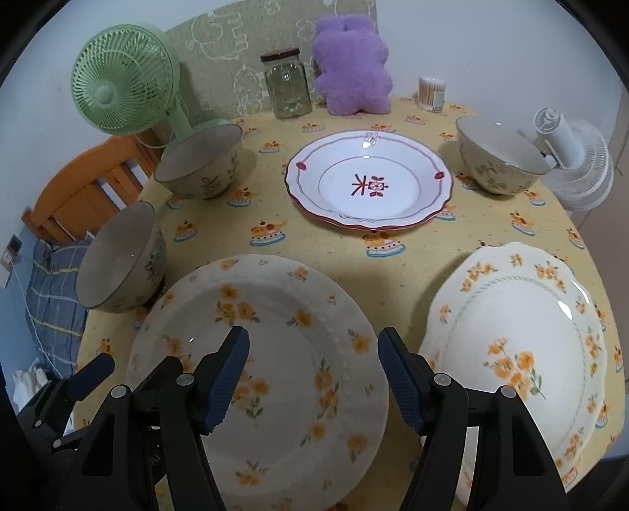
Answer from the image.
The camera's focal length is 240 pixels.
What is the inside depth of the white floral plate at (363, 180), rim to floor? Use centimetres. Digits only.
2.7
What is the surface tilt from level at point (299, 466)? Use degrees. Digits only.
48
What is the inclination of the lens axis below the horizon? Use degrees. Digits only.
55
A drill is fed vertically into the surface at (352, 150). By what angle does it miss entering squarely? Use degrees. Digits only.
47
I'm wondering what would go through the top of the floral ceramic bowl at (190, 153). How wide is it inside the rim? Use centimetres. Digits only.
11.5
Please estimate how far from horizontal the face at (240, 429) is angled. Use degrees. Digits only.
3
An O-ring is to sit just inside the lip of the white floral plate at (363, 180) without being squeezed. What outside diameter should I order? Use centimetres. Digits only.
16.1
